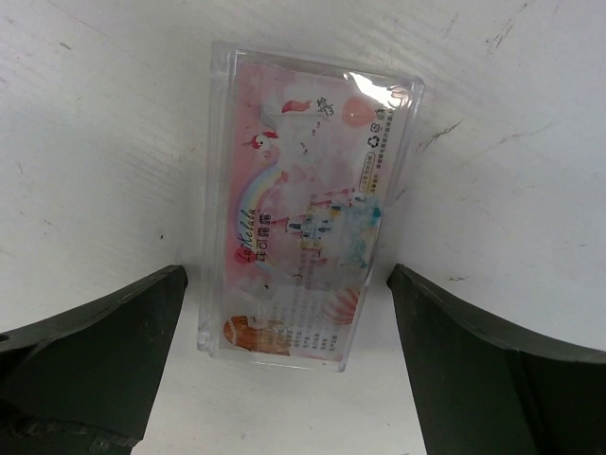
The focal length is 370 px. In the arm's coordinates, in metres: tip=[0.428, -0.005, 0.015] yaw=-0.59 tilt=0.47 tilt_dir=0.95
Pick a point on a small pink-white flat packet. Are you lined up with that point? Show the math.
Small pink-white flat packet: pixel (303, 223)
Spot straight below the gripper: (287, 274)
Gap right in the picture ≈ 0.006 m
Gap up in the picture ≈ 0.028 m
Picture right, in the arm's axes = (cos(yaw), sin(yaw)) = (cos(-0.59), sin(-0.59)) = (0.831, -0.556)
Picture up, in the arm's axes = (-sin(yaw), cos(yaw)) = (0.556, 0.831)
Move = gap right · picture right + gap up · picture up = 0.006 · (0.831, -0.556) + 0.028 · (0.556, 0.831) = (0.021, 0.020) m
Goal = tip + move = (0.428, -0.005) + (0.021, 0.020) = (0.449, 0.015) m
Distance to move = √(0.021² + 0.020²) = 0.029 m
Lined up (within 0.02 m)? 0.029 ≥ 0.02, so no
